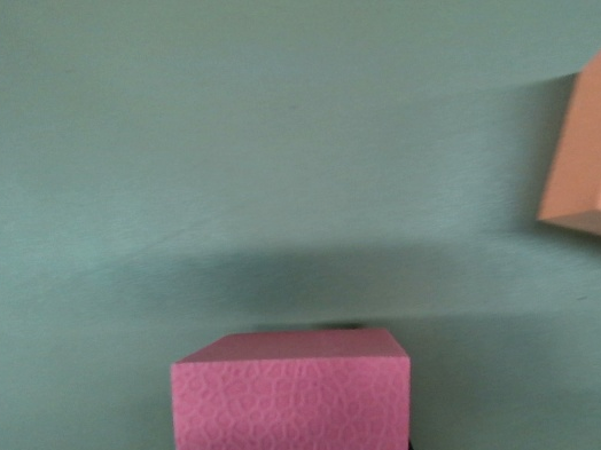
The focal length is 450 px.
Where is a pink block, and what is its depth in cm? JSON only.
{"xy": [291, 418], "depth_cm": 11.1}
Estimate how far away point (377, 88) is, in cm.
18.8
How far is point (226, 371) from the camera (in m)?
0.11
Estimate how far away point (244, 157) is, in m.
0.20
